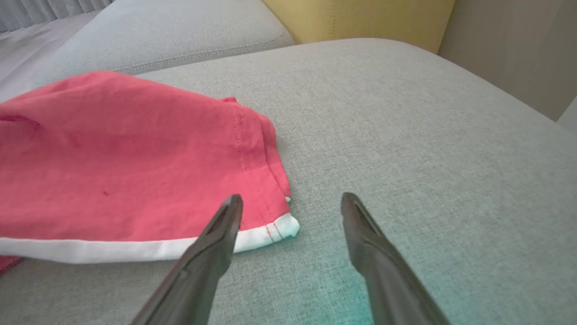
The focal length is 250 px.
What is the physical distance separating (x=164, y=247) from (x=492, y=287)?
16.7 cm

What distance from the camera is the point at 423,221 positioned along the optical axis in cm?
13.8

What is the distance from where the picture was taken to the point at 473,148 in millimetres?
182

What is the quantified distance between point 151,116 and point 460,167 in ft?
0.678

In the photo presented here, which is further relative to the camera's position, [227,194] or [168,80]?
[168,80]

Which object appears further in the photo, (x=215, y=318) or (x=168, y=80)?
(x=168, y=80)

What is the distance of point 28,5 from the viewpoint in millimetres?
2551

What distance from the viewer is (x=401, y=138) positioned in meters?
0.190

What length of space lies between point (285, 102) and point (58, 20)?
374.1cm

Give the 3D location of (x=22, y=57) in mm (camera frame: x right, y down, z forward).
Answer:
(-1975, -783, 1760)

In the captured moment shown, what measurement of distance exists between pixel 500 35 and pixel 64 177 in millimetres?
690

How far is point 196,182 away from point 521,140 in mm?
248

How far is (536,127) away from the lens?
20.7cm

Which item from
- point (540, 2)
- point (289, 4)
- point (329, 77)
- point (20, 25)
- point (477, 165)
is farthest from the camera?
point (20, 25)

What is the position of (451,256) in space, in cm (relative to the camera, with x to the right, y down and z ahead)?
(8.6, 4.9, 12.4)

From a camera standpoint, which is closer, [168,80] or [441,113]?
[441,113]

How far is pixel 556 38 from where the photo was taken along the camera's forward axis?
1.371ft

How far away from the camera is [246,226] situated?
0.432ft

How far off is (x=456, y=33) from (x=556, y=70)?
206 mm

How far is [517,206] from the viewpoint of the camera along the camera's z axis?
0.144 meters

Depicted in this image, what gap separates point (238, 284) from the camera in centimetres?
11.6

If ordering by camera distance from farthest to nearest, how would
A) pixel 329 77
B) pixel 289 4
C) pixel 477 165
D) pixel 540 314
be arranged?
1. pixel 289 4
2. pixel 329 77
3. pixel 477 165
4. pixel 540 314

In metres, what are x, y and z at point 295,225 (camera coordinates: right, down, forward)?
(0.004, 0.035, 0.133)
